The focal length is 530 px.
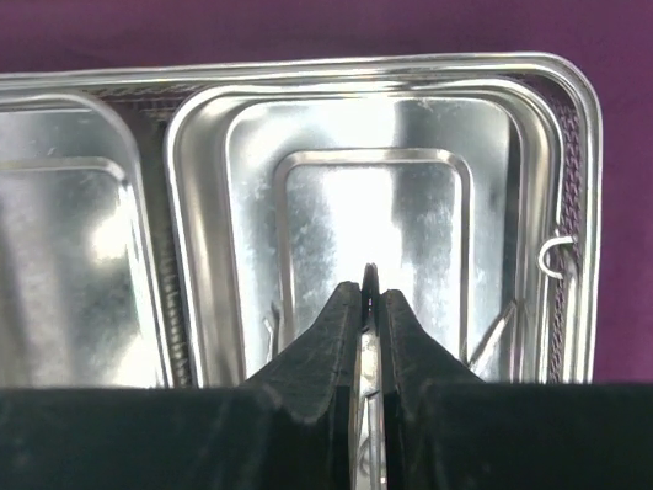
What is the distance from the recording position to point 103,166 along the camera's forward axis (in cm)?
28.2

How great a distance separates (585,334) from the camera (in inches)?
7.58

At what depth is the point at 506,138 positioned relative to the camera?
0.791 feet

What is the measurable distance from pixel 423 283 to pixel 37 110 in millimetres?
211

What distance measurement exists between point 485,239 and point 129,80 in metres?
0.169

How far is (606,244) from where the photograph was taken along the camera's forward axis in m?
0.249

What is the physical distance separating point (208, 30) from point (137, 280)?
135mm

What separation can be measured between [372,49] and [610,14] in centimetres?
10.8

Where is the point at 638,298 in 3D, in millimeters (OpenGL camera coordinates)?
(158, -27, -253)

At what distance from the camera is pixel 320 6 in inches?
9.65

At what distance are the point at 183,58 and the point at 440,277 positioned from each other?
0.165 meters

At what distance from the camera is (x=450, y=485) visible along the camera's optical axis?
30mm

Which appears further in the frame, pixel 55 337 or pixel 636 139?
pixel 55 337

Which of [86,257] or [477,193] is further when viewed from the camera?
[86,257]

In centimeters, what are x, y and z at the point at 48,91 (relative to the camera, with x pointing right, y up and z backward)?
(-11.0, 6.1, -22.2)

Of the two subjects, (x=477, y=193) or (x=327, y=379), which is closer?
(x=327, y=379)

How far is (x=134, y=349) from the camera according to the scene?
309 mm

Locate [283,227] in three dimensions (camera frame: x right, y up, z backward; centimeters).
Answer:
(-2.1, 0.9, -27.2)

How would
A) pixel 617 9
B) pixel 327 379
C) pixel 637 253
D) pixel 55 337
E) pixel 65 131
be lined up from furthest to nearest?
pixel 55 337
pixel 65 131
pixel 637 253
pixel 617 9
pixel 327 379

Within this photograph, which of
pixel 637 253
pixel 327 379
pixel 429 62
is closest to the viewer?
pixel 327 379

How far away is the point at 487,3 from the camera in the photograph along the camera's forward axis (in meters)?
0.231

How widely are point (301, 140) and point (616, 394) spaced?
0.236 m

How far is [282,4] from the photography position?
24.8 cm
